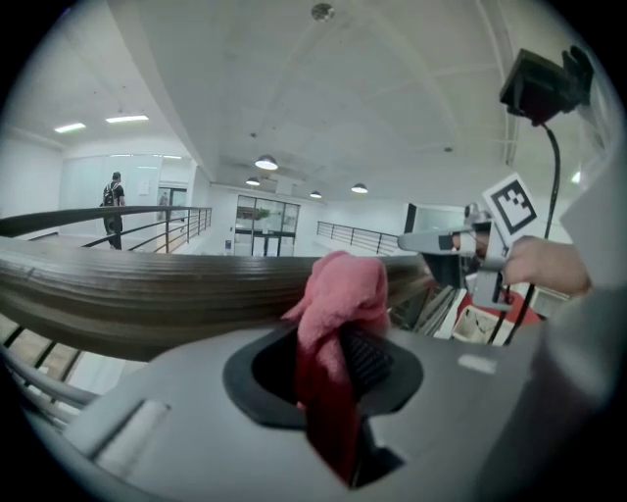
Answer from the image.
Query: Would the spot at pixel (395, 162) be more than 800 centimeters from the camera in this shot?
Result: No.
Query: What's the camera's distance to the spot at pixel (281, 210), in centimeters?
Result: Maybe 789.0 centimeters.
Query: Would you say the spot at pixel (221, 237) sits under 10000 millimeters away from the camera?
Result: Yes.
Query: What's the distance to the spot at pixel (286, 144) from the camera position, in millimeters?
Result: The spot at pixel (286, 144) sits about 4259 millimeters away.
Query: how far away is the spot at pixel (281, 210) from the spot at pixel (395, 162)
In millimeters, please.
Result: Best guess: 5911 millimeters.
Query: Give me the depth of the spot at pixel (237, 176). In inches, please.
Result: 234.3 inches.
